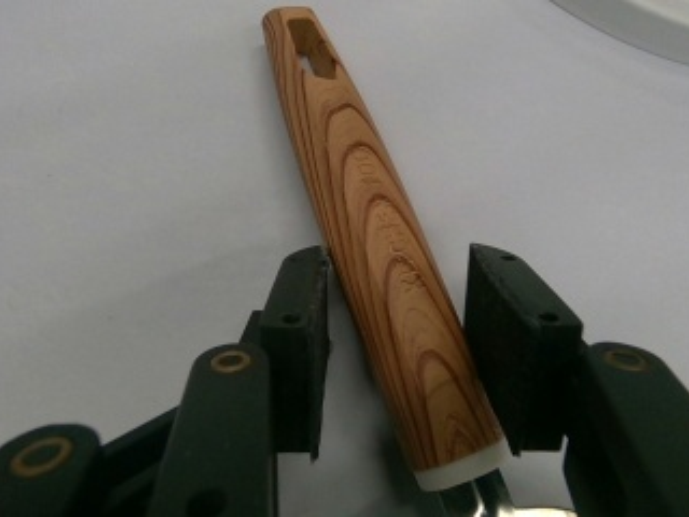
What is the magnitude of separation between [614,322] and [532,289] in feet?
0.182

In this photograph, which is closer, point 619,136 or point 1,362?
point 1,362

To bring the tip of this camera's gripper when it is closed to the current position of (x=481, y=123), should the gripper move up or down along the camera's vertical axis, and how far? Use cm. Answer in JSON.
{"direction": "up", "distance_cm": 4.4}

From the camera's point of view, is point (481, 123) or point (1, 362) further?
point (481, 123)

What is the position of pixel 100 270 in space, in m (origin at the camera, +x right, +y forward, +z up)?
(-0.056, 0.107, -0.003)

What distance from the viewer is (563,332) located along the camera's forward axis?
6.5cm

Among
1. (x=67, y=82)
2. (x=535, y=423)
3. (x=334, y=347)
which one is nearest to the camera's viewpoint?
(x=535, y=423)

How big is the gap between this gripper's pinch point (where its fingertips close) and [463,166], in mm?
40

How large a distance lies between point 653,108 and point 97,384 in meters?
0.166

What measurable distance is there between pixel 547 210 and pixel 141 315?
0.105 m

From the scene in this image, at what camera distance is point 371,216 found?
0.090 metres

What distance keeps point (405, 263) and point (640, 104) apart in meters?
0.103

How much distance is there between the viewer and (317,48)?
105 millimetres

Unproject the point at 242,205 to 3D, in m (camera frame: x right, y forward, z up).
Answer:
(-0.025, 0.115, 0.013)

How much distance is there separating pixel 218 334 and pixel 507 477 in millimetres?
67

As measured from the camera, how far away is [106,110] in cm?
12.0

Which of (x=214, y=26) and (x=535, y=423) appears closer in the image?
(x=535, y=423)

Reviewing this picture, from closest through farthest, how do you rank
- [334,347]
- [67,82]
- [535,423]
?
[535,423]
[334,347]
[67,82]

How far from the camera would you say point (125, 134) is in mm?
119

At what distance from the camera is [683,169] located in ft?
0.431

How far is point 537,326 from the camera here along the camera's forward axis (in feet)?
0.216

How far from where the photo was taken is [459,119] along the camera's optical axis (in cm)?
13.0

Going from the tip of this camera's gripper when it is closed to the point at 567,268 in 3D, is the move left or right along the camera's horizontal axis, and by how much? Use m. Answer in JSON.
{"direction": "right", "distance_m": 0.046}

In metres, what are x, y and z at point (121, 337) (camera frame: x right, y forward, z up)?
(-0.049, 0.102, -0.017)

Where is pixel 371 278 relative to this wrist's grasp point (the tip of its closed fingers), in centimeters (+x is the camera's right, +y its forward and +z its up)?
(-0.6, -2.6, 0.3)

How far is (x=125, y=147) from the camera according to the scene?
0.117m
